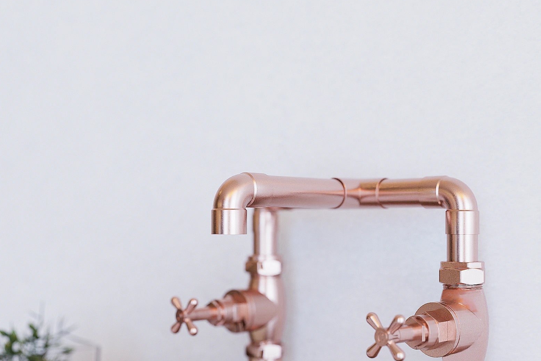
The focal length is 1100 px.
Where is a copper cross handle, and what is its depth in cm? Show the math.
Location: (386, 336)
Opposite edges: (374, 313), (397, 360)
Apparent size = √((397 − 374)² + (360 − 313)²) = 52 px
True size ≈ 3.4 cm
Distance = focal length × true size / apparent size = 1100 × 3.4 / 52 = 71.9 cm
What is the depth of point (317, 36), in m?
0.910
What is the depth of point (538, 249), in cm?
78.5
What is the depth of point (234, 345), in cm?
96.4
